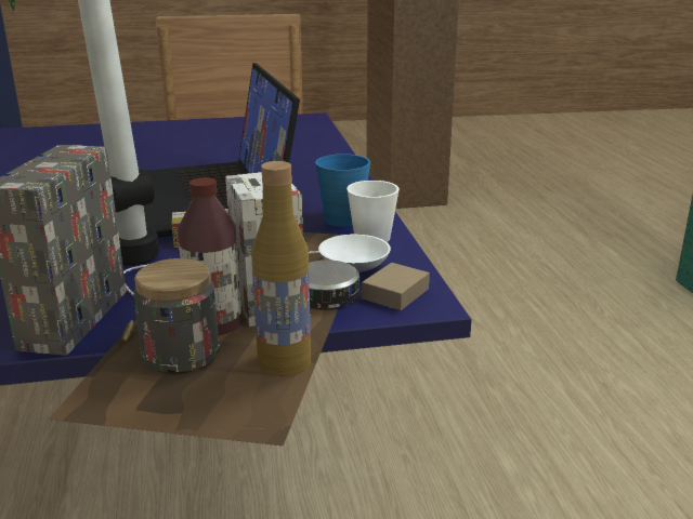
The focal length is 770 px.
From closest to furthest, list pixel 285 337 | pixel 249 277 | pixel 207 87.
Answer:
pixel 285 337, pixel 249 277, pixel 207 87

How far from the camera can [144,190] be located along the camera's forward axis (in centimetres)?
108.2

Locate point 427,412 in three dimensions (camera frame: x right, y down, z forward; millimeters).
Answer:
(199, 379, 1901)

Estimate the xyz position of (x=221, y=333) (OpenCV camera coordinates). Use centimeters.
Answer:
(-15.0, 8.9, 92.2)

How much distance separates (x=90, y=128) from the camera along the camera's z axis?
70.98 inches

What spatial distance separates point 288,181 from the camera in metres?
0.771

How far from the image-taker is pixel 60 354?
882 millimetres

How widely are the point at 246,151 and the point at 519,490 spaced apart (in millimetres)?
914

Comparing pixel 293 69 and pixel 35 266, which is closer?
pixel 35 266

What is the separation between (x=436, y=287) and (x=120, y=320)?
1.356ft

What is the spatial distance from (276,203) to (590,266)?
2.114 metres

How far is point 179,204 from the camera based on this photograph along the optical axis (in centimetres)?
129.8

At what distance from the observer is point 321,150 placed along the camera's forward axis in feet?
5.344

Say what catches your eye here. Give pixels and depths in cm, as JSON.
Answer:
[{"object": "box", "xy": [59, 248], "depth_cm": 84.9}, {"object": "can", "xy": [332, 284], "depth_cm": 96.8}, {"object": "bottle", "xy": [213, 249], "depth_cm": 87.6}]

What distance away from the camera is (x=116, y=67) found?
1025 millimetres

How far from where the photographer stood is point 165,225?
1214 millimetres

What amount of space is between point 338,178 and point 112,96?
1.165ft

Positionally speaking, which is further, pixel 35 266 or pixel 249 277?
pixel 249 277
